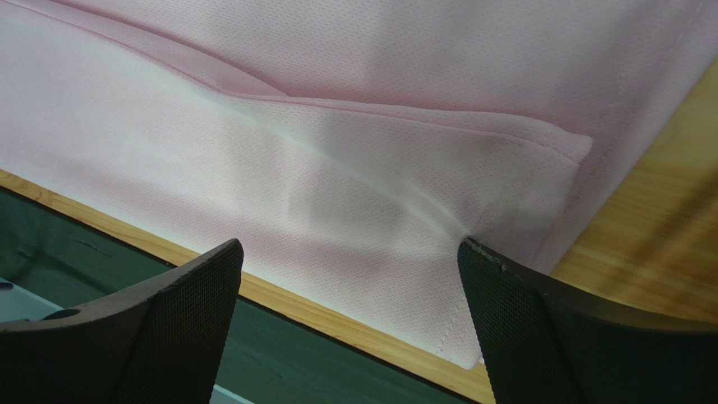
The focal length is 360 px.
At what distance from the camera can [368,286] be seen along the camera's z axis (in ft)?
0.589

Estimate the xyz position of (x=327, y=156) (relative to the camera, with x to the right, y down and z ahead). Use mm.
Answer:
(-11, -18, 149)

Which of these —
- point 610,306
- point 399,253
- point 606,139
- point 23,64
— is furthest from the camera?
point 23,64

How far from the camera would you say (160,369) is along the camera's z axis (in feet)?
0.281

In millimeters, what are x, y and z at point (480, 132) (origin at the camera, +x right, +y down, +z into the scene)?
(43, -24, 123)

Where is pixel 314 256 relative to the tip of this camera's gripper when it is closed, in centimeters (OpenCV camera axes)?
(-1.9, 1.1, 3.2)

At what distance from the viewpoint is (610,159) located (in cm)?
11.7

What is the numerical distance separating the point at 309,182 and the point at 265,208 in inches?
1.27

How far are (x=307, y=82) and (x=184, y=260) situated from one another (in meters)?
0.149

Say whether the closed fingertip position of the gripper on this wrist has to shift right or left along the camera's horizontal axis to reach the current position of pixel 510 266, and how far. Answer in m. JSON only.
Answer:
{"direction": "right", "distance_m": 0.047}

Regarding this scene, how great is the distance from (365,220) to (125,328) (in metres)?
0.103

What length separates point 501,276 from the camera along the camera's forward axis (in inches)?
4.16

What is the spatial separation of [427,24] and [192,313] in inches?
4.43

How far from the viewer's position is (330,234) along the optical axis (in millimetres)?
171

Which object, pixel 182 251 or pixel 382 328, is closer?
pixel 382 328

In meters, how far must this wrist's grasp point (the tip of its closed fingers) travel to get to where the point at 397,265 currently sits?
0.030

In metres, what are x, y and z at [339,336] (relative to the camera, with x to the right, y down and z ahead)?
(-0.009, 0.080, 0.213)

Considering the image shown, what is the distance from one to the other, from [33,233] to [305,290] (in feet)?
0.744

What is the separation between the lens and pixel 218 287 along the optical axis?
12.1 centimetres

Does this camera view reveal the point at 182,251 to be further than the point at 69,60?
Yes

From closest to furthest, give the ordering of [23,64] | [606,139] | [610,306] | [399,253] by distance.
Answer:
[610,306]
[606,139]
[399,253]
[23,64]

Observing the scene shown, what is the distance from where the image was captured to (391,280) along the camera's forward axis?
0.565 ft

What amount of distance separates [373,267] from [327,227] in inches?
1.16

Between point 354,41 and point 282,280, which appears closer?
point 354,41

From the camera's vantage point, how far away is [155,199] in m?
0.205

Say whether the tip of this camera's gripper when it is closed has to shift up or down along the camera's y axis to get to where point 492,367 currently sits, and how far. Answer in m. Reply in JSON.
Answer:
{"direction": "down", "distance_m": 0.036}

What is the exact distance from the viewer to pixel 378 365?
0.214 metres
